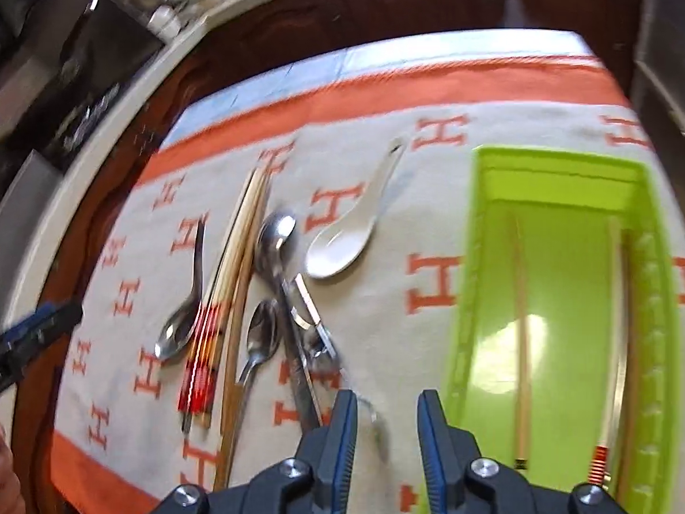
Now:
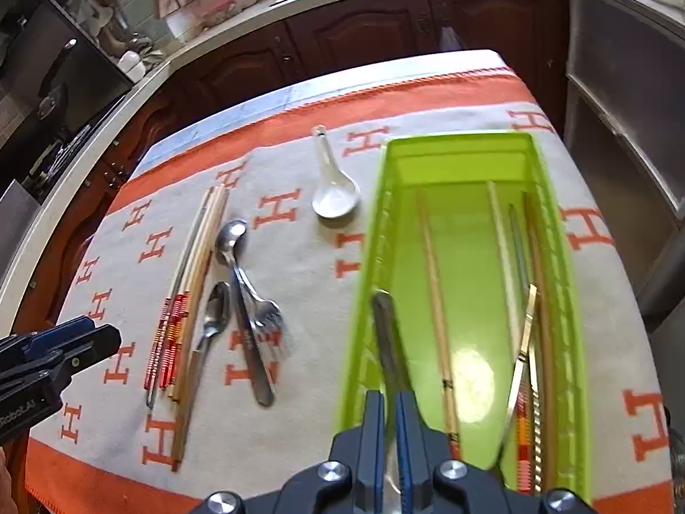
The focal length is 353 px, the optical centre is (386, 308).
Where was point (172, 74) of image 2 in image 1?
[208, 33]
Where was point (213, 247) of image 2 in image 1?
[256, 247]
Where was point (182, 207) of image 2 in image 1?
[220, 190]
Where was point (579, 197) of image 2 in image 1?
[678, 241]
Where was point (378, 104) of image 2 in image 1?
[450, 85]
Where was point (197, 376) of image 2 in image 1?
[242, 409]
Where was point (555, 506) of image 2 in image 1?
on the gripper
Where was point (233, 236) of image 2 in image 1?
[279, 236]
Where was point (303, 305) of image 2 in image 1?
[367, 342]
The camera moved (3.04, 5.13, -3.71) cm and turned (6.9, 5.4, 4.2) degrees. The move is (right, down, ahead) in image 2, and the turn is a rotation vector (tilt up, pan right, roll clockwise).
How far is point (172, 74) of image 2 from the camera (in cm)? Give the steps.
Match in image 1: (208, 33)
Lens distortion: too large to triangulate
Depth ≈ 68.5 cm
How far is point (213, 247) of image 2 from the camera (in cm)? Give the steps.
Match in image 1: (256, 247)
Lens distortion: too large to triangulate
Depth ≈ 30.7 cm
